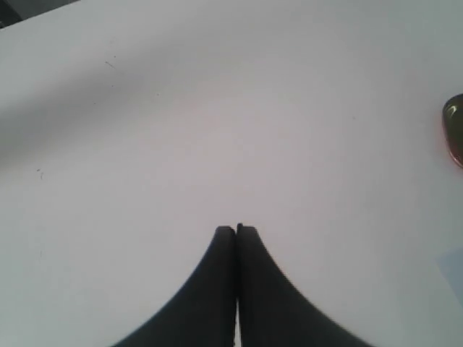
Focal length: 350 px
How far would the fingers have to move in a straight line to touch the gold tin lid, in cm? Tell me briefly.
31.3 centimeters away.
